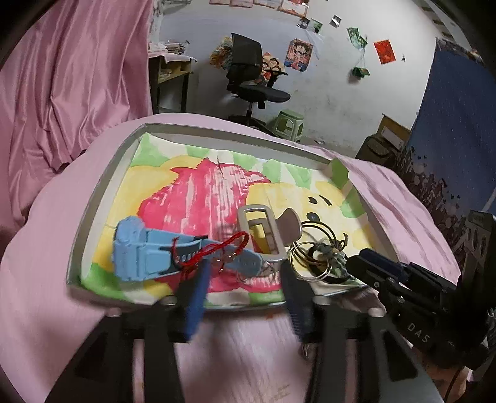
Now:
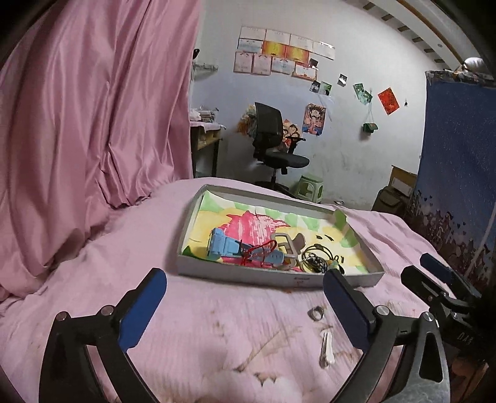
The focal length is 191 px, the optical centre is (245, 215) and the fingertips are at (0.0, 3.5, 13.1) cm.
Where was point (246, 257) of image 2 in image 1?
[188, 271]
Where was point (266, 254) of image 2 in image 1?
[228, 260]
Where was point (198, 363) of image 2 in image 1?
out of view
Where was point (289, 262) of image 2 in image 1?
[271, 269]
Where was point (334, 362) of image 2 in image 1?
out of view
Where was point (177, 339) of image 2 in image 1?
out of view
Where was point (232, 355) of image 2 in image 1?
out of view
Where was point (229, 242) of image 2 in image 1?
[147, 254]
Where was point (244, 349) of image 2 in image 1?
out of view
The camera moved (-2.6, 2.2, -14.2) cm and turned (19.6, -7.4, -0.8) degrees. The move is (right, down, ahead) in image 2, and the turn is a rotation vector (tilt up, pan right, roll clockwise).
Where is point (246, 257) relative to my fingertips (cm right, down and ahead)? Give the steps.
In image 1: (188, 271)
Lens distortion: small
With the camera's turn undone = (188, 271) rotated by (-19.6, 7.4, 0.8) degrees = (205, 349)
Parallax in y = 349 − 257 = 92 px
Pixels from centre = 349 − 215 = 134 px
Depth = (focal length × move down − pixels from centre × move ahead) / parallax = (191 × 2.2 − 134 × (-14.2)) / 92 = (420.2 − (-1902.8)) / 92 = 2323 / 92 = 25.2 cm
Right of the camera = (x − centre x) × depth / focal length = (246 − 245) × 25.2 / 191 = 0.1 cm
Down from the camera = (y − centre y) × depth / focal length = (257 − 215) × 25.2 / 191 = 5.5 cm
From the fingertips = (right, down, depth) − fingertips = (0.1, 5.5, 25.2) − (0.0, 3.5, 13.1) = (0.1, 2.0, 12.1) cm
Would closing now pinch that exact spot? no
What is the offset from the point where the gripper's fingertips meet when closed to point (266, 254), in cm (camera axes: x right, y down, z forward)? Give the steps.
In image 1: (228, 260)
Lens distortion: small
With the camera's turn undone = (228, 260) rotated by (-19.6, 7.4, 0.8) degrees = (251, 338)
Parallax in y = 338 − 254 = 84 px
Pixels from centre = 338 − 215 = 123 px
Depth = (focal length × move down − pixels from centre × move ahead) / parallax = (191 × 2.2 − 123 × (-14.2)) / 84 = (420.2 − (-1746.6)) / 84 = 2166.8 / 84 = 25.8 cm
Right of the camera ≈ 3.0 cm
Down from the camera ≈ 5.3 cm
From the fingertips = (right, down, depth) − fingertips = (3.0, 5.3, 25.8) − (0.0, 3.5, 13.1) = (3.0, 1.8, 12.7) cm
Would closing now pinch that exact spot? no
